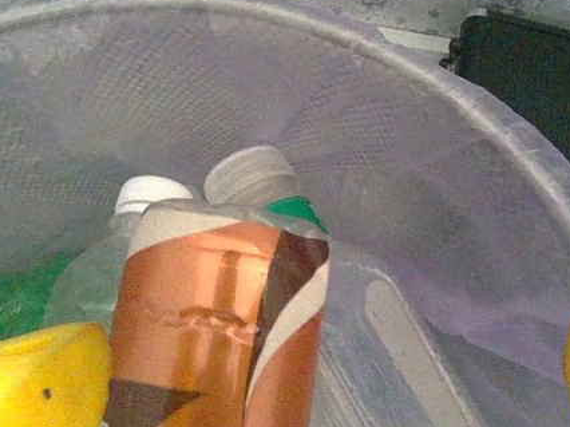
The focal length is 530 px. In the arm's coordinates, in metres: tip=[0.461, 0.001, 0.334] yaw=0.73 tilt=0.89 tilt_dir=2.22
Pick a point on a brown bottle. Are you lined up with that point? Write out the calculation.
Brown bottle: at (214, 337)
Going straight down, the gripper lands at: (314, 366)
Gap right in the image ≈ -0.026 m
Gap up in the image ≈ 0.006 m
Image right, in the arm's axes = (cos(yaw), sin(yaw)) = (cos(0.73), sin(0.73)) = (0.745, 0.667)
Image up, in the arm's axes = (-sin(yaw), cos(yaw)) = (-0.667, 0.745)
Move = gap right × image right + gap up × image up = -0.026 × (0.745, 0.667) + 0.006 × (-0.667, 0.745) = (-0.023, -0.013) m
New position = tip + move = (0.461, 0.001) + (-0.023, -0.013) = (0.438, -0.012) m
Distance to move = √((-0.023)² + (-0.013)²) = 0.026 m
Lined up (within 0.02 m)? 0.026 ≥ 0.02, so no
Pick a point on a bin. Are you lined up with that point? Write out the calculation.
Bin: at (455, 139)
Going straight down, the gripper lands at: (314, 366)
Gap right in the image ≈ 0.042 m
Gap up in the image ≈ 0.065 m
Image right, in the arm's axes = (cos(yaw), sin(yaw)) = (cos(0.73), sin(0.73)) = (0.745, 0.667)
Image up, in the arm's axes = (-sin(yaw), cos(yaw)) = (-0.667, 0.745)
Move = gap right × image right + gap up × image up = 0.042 × (0.745, 0.667) + 0.065 × (-0.667, 0.745) = (-0.012, 0.076) m
New position = tip + move = (0.461, 0.001) + (-0.012, 0.076) = (0.449, 0.077) m
Distance to move = √((-0.012)² + 0.076²) = 0.077 m
Lined up (within 0.02 m)? 0.077 ≥ 0.02, so no
